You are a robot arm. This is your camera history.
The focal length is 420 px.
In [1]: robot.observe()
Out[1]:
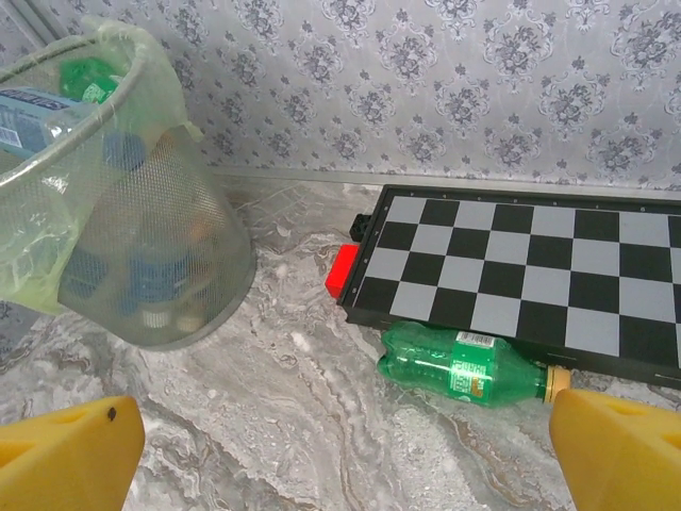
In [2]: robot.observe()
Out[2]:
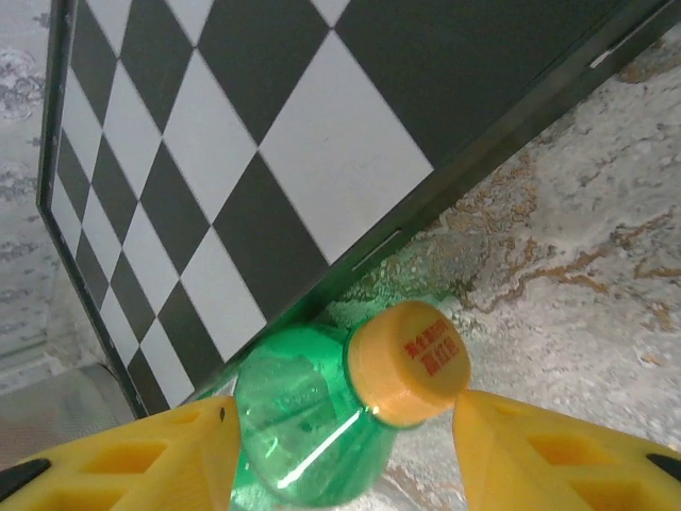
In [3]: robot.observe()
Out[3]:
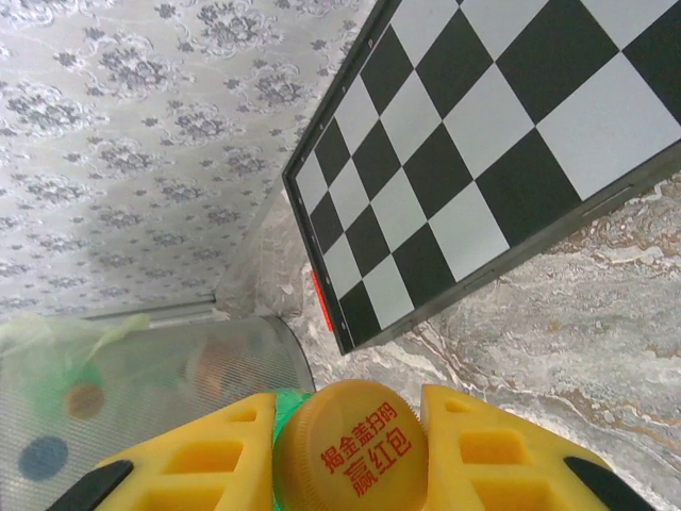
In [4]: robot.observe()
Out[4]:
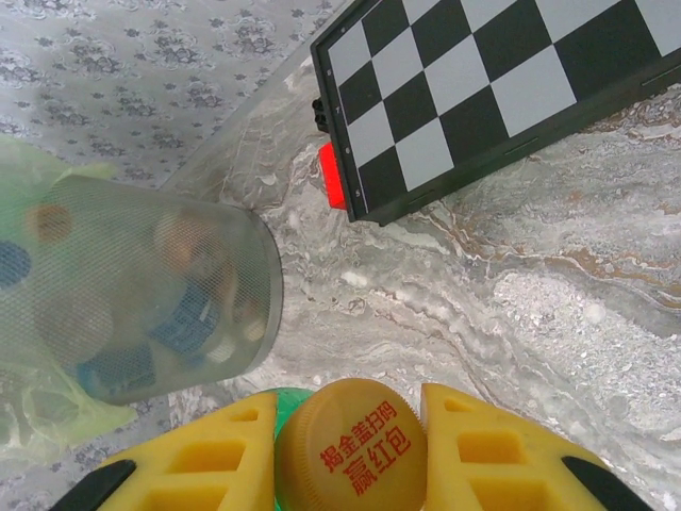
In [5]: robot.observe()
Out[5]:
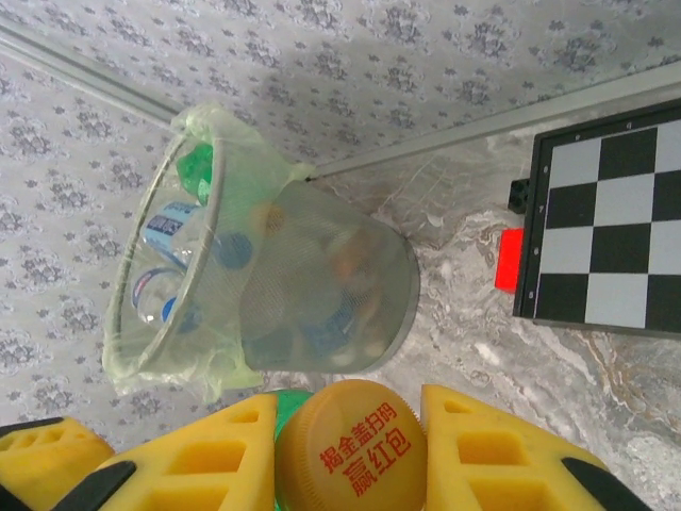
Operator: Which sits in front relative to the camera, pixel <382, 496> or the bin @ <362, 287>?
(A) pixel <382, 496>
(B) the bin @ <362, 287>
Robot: (A) pixel <382, 496>
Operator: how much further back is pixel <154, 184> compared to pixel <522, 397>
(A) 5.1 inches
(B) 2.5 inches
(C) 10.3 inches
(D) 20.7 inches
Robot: (A) 5.1 inches
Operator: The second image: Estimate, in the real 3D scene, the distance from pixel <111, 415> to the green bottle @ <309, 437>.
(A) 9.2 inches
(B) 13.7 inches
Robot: (B) 13.7 inches
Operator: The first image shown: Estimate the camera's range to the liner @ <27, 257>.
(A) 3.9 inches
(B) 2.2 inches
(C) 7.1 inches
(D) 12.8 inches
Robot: (D) 12.8 inches
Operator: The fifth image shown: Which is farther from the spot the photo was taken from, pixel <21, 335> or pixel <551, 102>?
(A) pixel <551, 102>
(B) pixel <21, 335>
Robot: (B) pixel <21, 335>
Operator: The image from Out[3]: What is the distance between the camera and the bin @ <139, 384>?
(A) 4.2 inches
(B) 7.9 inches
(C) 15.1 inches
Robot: (C) 15.1 inches
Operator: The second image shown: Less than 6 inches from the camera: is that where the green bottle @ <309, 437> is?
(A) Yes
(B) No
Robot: (A) Yes
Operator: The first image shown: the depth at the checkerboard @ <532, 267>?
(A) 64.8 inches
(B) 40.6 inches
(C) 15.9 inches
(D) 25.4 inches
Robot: (C) 15.9 inches
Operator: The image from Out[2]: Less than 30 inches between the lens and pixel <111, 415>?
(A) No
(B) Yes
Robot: (B) Yes
